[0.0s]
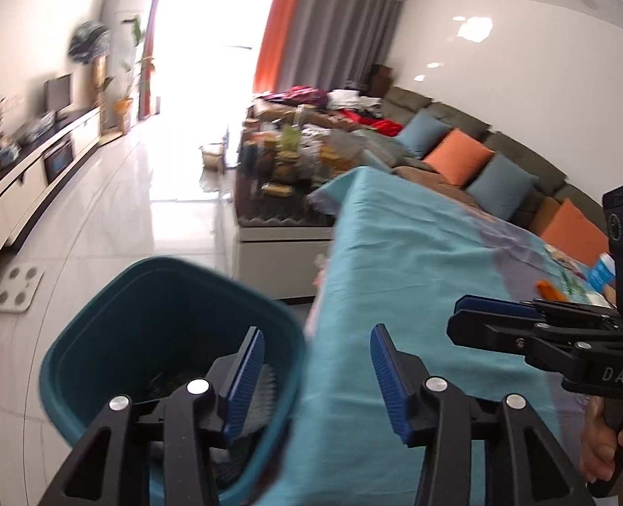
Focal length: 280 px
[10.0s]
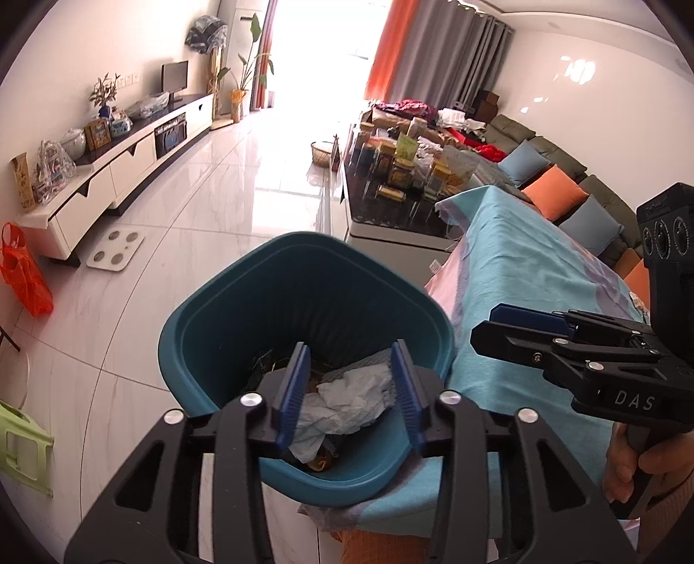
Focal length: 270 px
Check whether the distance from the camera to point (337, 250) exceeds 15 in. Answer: No.
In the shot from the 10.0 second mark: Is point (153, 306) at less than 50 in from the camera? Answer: Yes.
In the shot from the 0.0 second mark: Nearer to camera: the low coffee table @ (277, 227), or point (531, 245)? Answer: point (531, 245)
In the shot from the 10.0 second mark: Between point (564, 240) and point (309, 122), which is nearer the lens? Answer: point (564, 240)
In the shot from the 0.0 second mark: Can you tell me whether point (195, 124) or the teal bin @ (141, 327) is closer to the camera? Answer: teal bin @ (141, 327)
